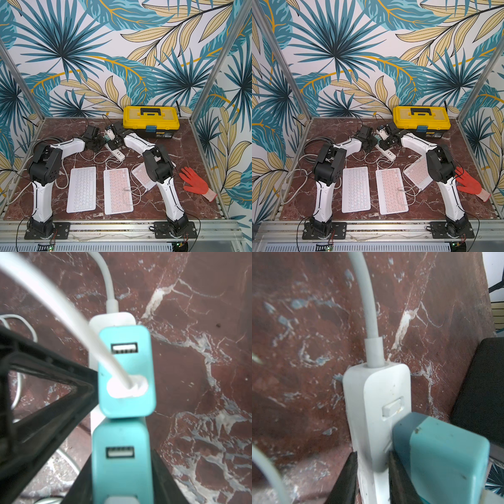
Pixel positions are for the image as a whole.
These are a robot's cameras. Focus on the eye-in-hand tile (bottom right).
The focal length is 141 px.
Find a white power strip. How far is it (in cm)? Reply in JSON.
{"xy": [373, 404], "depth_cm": 7.8}
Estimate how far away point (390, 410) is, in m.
0.084
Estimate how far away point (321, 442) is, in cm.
9.3
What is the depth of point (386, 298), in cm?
10.5
